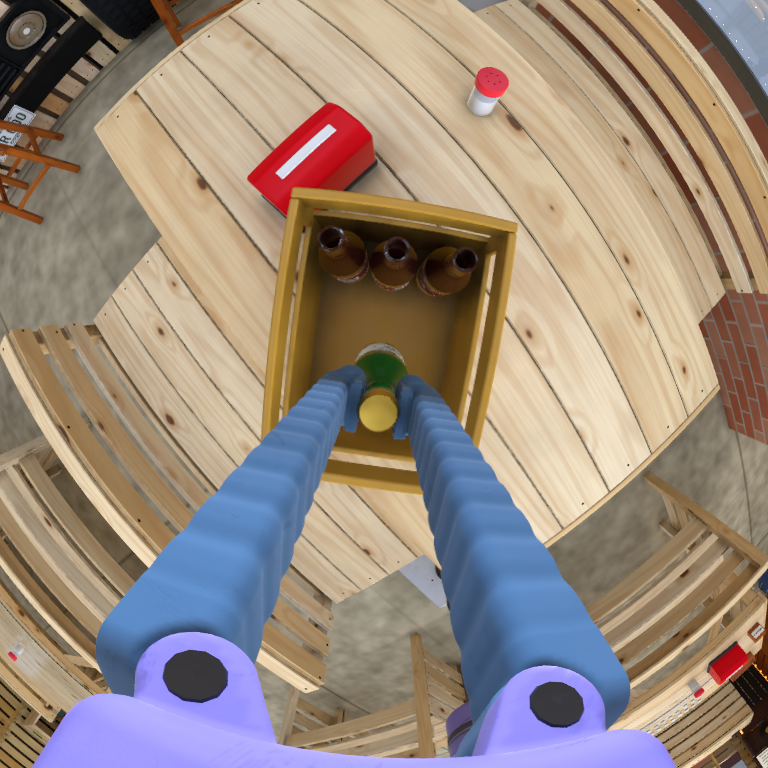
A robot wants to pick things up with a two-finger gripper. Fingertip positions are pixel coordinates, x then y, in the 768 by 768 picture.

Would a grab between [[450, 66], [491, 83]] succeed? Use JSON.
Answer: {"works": false, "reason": "finger_hits_object"}

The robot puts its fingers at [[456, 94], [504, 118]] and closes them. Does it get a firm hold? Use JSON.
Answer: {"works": false, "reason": "slips"}

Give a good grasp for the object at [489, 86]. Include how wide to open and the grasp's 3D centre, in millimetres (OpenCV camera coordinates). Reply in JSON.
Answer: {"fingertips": [[467, 79], [508, 98]], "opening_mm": 72, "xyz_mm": [167, -474, 456]}

